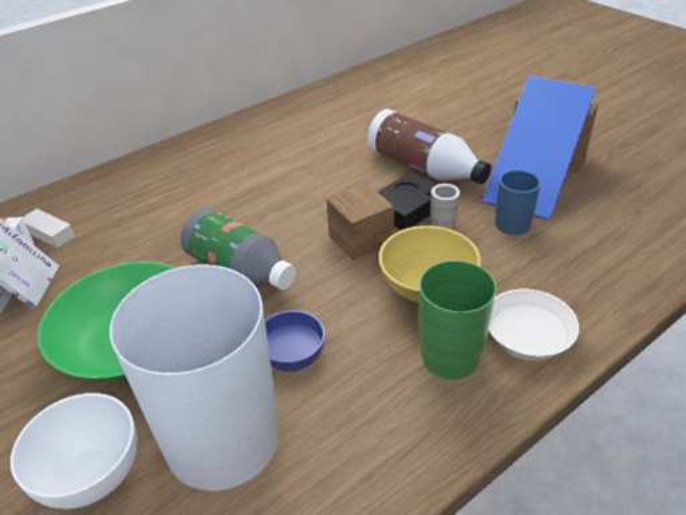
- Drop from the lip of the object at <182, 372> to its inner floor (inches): 6.4
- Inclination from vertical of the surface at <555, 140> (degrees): 54
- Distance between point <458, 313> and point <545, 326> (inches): 6.3
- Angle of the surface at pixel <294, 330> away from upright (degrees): 88
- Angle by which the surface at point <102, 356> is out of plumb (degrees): 89
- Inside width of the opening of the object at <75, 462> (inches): 3.8
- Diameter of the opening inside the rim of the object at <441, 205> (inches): 1.1
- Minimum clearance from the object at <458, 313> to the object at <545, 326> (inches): 0.4
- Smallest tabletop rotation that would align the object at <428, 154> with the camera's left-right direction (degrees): 44
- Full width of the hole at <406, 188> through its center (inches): 1.2
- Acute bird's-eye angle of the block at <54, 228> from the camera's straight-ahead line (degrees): 55
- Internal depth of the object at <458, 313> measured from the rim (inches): 3.8
